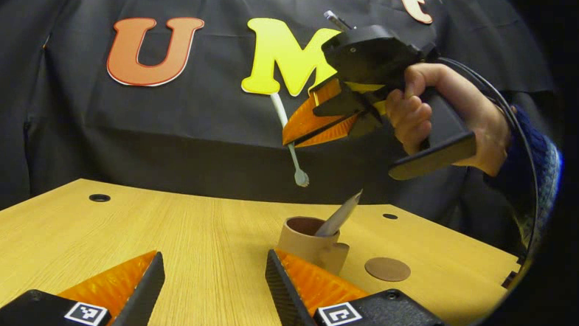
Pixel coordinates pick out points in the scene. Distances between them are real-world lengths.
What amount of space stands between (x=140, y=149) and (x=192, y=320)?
0.534 meters

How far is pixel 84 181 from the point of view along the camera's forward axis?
46.2 cm

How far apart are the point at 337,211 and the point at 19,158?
2.478ft

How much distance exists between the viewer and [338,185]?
74.6cm

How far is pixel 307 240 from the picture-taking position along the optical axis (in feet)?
0.819

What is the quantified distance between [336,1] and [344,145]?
0.608 m

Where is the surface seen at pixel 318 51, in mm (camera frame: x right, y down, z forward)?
(111, -379, 655)

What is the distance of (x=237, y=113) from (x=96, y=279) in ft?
1.915

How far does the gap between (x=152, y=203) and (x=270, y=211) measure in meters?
0.292

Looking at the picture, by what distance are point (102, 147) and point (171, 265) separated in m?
0.480

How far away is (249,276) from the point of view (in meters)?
0.276

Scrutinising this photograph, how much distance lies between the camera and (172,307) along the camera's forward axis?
0.574 ft

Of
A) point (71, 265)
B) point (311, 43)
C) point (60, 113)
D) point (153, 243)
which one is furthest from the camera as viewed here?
point (311, 43)

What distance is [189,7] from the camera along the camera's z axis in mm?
558

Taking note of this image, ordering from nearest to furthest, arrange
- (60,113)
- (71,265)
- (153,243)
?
(71,265) → (153,243) → (60,113)

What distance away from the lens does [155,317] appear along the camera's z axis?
0.493 feet

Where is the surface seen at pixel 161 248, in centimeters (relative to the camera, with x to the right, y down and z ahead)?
(-17.7, 14.6, 28.7)

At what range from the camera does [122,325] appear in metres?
0.051

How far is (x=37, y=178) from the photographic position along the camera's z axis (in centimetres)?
38.2

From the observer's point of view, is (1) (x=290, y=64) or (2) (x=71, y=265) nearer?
(2) (x=71, y=265)

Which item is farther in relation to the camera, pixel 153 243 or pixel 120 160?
pixel 120 160

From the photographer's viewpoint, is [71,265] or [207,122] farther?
[207,122]

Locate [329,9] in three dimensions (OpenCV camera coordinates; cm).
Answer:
(19.1, -59.8, 66.6)
